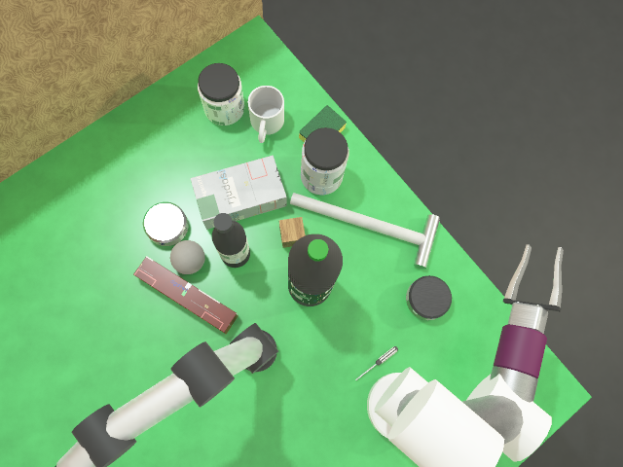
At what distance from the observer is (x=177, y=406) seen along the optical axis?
0.759m

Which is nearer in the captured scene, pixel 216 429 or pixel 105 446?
pixel 105 446

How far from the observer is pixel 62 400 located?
1054mm

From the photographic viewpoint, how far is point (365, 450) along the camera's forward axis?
1.053m

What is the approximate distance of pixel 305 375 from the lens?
3.556 ft

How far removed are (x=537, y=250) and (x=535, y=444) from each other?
1130 millimetres

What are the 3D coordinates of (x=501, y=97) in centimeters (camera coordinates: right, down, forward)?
(68.0, -48.5, 201.7)

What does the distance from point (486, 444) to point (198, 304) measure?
0.599 meters

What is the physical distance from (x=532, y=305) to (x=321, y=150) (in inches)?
17.95

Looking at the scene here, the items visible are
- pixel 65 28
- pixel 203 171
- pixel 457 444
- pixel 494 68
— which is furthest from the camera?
pixel 494 68

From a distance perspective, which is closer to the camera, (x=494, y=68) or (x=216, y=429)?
(x=216, y=429)

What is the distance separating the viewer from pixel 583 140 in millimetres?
1988

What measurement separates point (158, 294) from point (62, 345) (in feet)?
0.658

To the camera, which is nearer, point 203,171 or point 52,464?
point 52,464

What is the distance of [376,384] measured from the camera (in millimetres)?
1054

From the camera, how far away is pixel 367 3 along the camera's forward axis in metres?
2.094

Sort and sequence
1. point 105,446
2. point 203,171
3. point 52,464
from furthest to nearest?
point 203,171, point 52,464, point 105,446

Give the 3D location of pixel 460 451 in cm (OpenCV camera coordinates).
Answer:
(17.2, 25.1, 64.8)

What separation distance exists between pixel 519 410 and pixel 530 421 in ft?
0.082

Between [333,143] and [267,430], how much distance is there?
550 millimetres

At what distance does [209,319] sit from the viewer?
1064mm

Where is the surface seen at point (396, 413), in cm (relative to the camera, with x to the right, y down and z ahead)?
(13.5, 28.4, 89.4)

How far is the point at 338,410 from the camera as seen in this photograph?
3.511 ft
